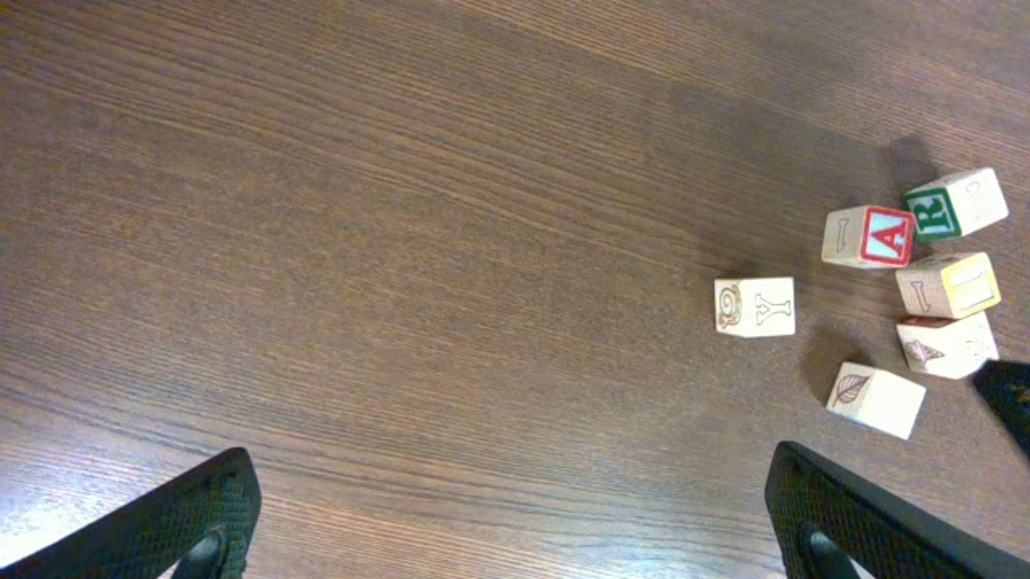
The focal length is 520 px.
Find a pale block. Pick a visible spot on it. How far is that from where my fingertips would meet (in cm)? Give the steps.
Where the fingertips would meet: pixel (511, 475), depth ≈ 9.5 cm
Pale block: pixel (950, 346), depth ≈ 28.6 cm
Forward = object depth - fingertip depth = 28.6 - 9.5 = 19.1 cm
Right of the fingertips ≈ 24.1 cm
Down from the fingertips ≈ -0.3 cm
Straight-line distance = sqrt(forward^2 + right^2 + down^2) = sqrt(19.1^2 + 24.1^2 + (-0.3)^2) = 30.8 cm
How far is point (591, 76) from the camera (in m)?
0.292
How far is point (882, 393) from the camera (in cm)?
28.3
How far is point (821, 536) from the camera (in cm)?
7.9
